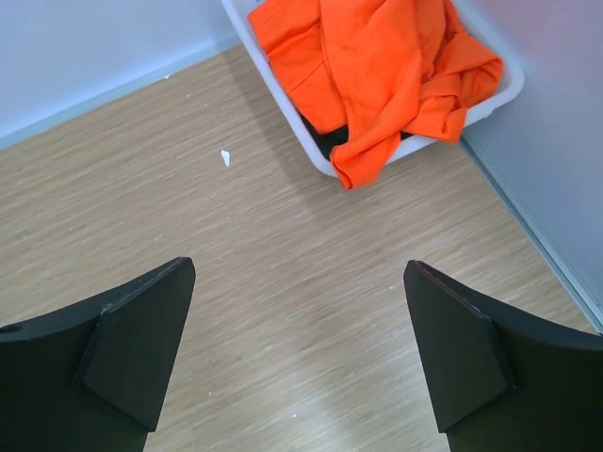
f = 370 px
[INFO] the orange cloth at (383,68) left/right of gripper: Right
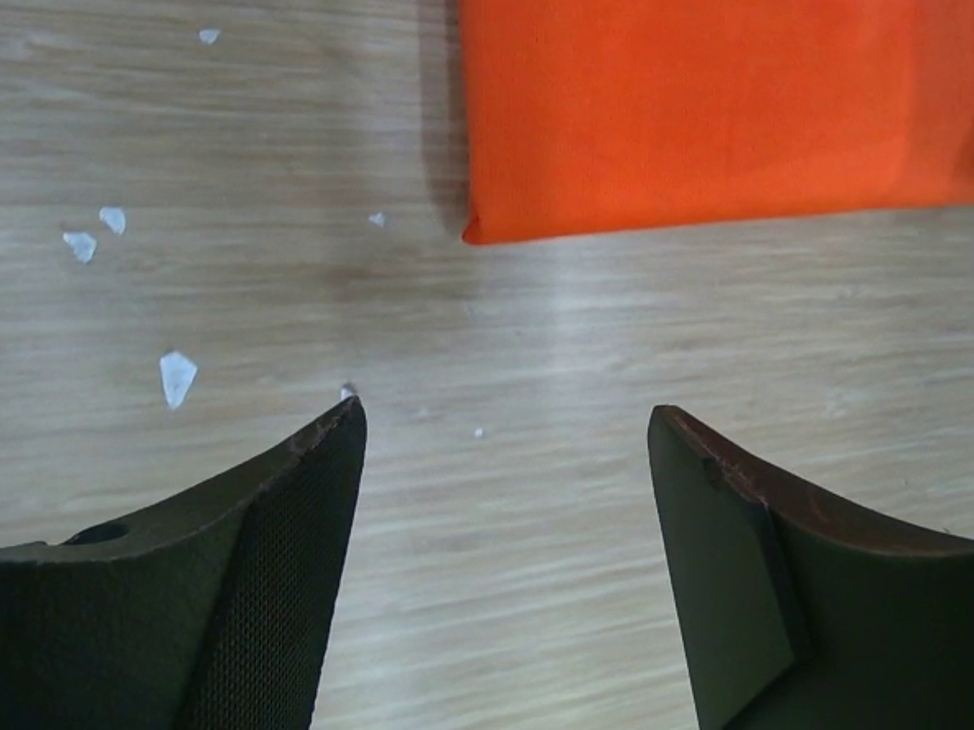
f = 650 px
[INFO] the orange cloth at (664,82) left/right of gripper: Right
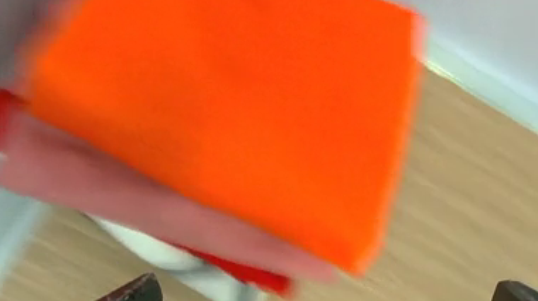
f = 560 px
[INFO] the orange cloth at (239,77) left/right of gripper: Left
